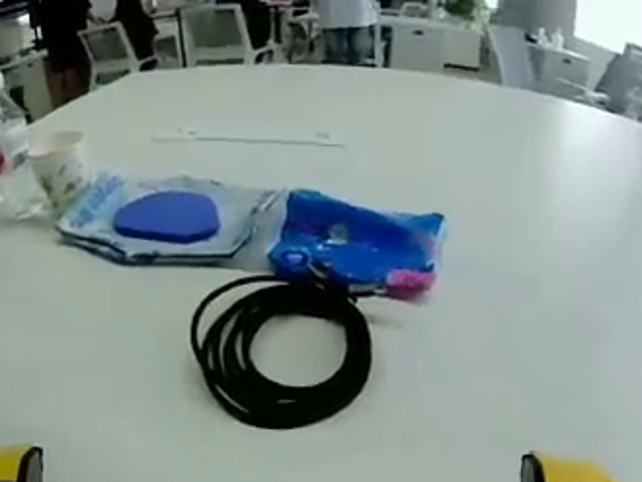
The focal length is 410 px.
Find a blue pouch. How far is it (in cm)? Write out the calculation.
Location: (377, 250)
Opposite edges: (282, 231), (436, 258)
Size in pixels = √((436 - 282)² + (258 - 231)²) = 156 px
Real size ≈ 12.6 cm
Distance from the camera = focal length × real size / size in pixels = 410 × 12.6 / 156 = 33.1 cm
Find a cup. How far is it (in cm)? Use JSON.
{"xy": [59, 162], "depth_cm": 37.6}
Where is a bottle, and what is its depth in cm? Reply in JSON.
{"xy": [4, 127], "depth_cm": 36.3}
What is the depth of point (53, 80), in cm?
304.7
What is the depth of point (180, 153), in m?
0.540
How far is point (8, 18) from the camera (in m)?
4.004
